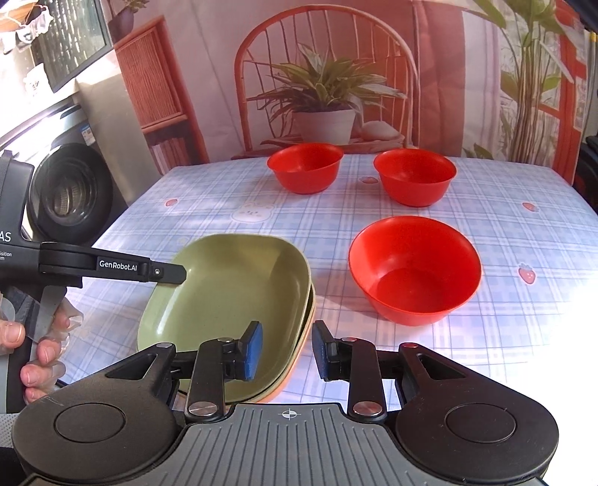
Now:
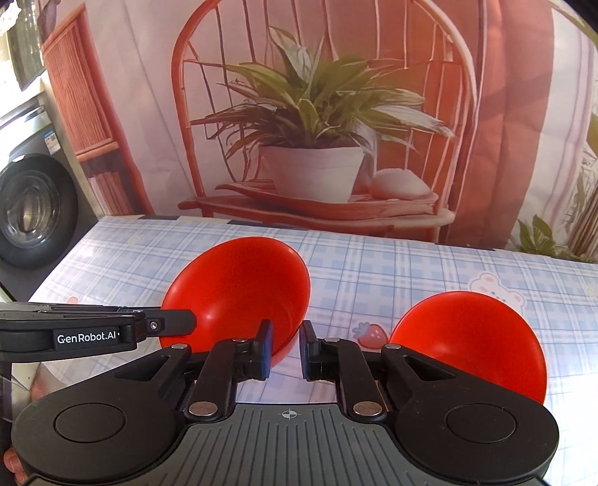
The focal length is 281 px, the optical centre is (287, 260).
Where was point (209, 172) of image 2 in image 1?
[257, 131]
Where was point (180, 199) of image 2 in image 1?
[232, 154]
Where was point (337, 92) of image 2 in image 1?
[337, 78]
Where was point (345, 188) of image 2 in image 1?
[346, 135]
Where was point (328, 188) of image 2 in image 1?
[336, 135]
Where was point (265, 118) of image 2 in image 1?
[296, 95]
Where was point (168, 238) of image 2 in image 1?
[238, 165]
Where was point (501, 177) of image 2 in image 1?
[443, 120]
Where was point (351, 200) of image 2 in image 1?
[350, 142]
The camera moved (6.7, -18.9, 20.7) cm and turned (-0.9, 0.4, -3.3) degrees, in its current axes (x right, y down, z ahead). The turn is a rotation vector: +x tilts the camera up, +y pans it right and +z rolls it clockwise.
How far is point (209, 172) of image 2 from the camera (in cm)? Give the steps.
Match in image 1: (257, 131)
Lens distortion: too large to triangulate
Depth ≈ 42.7 cm
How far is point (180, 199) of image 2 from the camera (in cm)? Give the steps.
Match in image 1: (232, 154)
Lens distortion: too large to triangulate
Depth ≈ 48.4 cm
